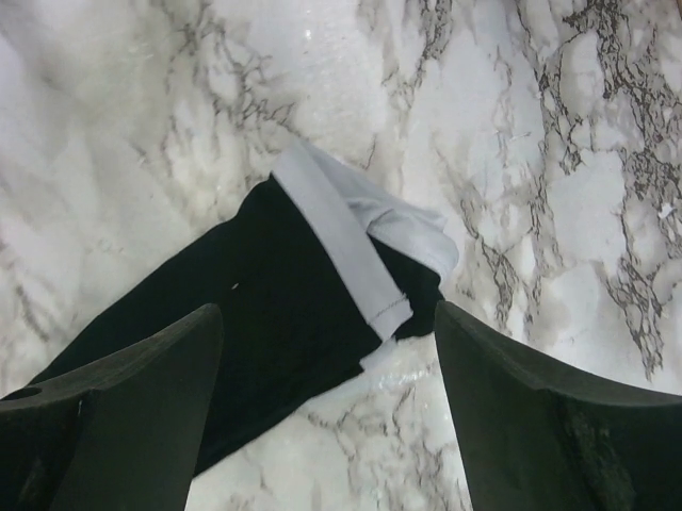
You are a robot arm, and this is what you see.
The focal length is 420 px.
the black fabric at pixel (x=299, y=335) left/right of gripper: left
